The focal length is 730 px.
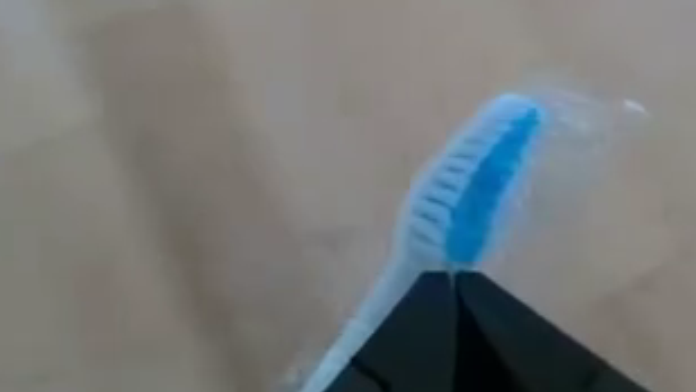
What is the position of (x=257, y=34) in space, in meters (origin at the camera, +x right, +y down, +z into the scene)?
(-0.018, -0.032, 0.147)

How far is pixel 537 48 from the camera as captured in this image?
5.81 inches

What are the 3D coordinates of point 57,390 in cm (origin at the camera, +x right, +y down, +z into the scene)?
(-4.9, 3.3, 12.6)

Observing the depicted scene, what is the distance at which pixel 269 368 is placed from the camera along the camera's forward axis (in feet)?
0.42

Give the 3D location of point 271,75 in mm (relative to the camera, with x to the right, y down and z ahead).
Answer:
(-15, -24, 144)

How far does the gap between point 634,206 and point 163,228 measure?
0.09 m

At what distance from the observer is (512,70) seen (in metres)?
0.15

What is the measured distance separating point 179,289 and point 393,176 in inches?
1.73

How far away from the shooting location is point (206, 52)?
0.476 feet

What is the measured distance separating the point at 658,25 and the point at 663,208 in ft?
0.13

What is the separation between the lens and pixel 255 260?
13.3 centimetres

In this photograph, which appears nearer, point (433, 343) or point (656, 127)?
point (433, 343)

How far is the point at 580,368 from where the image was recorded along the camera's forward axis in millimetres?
73

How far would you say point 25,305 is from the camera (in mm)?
130

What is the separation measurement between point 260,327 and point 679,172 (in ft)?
0.28

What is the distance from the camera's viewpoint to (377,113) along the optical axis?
14.2cm

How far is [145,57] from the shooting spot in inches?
5.68

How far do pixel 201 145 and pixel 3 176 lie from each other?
36 millimetres

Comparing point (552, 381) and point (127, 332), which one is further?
point (127, 332)

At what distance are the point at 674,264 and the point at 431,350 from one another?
76 millimetres

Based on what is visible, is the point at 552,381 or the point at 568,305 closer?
the point at 552,381
